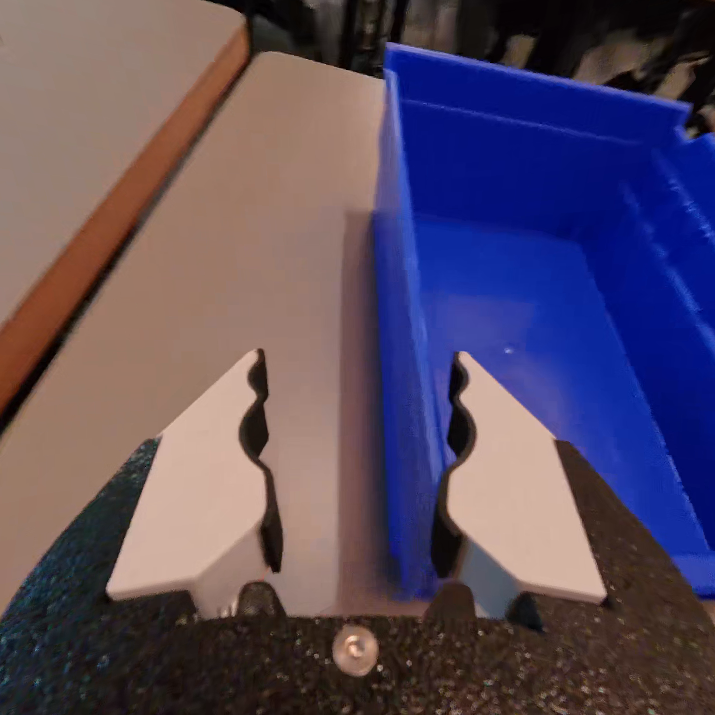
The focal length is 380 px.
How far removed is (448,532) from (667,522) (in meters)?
0.223

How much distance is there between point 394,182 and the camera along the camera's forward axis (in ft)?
0.629

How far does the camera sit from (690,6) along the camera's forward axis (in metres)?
1.206

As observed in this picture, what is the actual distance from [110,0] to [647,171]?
49.6 centimetres

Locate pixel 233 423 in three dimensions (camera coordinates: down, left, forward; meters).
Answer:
(0.017, 0.032, 0.095)

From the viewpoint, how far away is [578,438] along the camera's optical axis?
23.0cm

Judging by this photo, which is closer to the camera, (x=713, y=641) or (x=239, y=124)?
(x=713, y=641)

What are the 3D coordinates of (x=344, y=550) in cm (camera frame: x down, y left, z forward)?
(9.5, 0.6, 17.5)

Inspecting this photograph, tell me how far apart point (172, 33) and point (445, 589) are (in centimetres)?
49.3

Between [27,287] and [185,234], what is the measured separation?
0.102 metres

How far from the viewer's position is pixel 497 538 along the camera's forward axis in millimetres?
66

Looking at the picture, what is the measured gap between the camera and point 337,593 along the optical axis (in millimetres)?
164

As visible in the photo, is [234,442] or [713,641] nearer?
[713,641]

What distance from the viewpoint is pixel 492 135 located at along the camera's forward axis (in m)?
0.282

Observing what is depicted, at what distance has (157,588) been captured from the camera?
0.058 meters

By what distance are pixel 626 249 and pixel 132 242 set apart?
1.177 feet

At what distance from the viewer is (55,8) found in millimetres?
363

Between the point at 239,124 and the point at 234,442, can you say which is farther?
the point at 239,124

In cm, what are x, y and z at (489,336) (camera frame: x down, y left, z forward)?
(-1.2, -9.2, 26.5)

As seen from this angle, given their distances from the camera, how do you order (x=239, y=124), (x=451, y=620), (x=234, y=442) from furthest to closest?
(x=239, y=124)
(x=234, y=442)
(x=451, y=620)

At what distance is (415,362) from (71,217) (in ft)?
0.760

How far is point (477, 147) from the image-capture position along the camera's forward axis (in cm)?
28.9

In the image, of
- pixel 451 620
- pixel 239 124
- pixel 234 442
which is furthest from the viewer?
pixel 239 124
